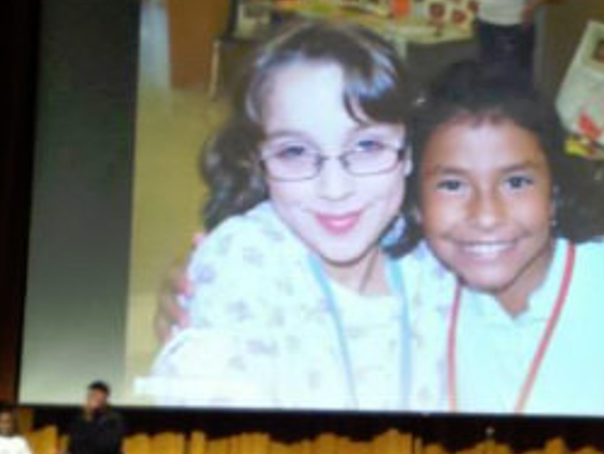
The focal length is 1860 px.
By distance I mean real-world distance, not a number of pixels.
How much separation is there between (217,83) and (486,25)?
2.24 metres

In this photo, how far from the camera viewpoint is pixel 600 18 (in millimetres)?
15147

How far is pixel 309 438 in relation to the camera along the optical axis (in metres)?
15.4

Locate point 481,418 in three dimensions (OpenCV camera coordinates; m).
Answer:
(1.48, 1.58, 15.26)

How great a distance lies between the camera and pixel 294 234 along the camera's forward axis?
14716mm

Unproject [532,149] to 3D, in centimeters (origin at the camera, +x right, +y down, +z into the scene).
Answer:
(185, -63, 1491)

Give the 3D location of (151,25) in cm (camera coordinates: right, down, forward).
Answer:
(-120, -161, 1520)

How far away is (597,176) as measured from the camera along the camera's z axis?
583 inches

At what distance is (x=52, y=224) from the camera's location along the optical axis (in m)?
14.9

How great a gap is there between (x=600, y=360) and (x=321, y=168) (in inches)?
106

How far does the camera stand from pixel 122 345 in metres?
14.6

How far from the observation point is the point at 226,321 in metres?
14.5

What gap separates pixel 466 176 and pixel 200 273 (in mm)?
2254

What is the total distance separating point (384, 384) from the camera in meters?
14.5

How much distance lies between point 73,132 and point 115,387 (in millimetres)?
2121

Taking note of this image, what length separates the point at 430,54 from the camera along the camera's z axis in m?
15.2

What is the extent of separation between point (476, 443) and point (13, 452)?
13.8 feet

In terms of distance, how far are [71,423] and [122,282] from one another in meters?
1.44
